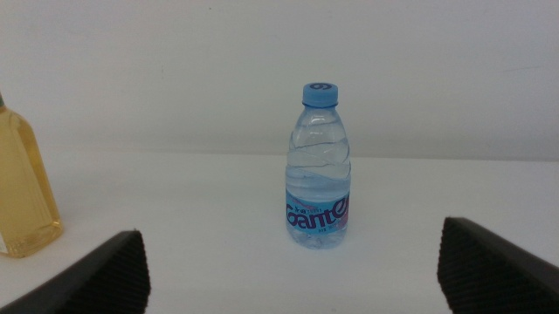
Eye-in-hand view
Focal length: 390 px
Projected onto the approach axis, the distance from the fingertips to the bottle at [319, 166] comes to 0.22 metres.
To line the gripper up with the bottle at [319, 166], it needs to move 0.03 metres right.
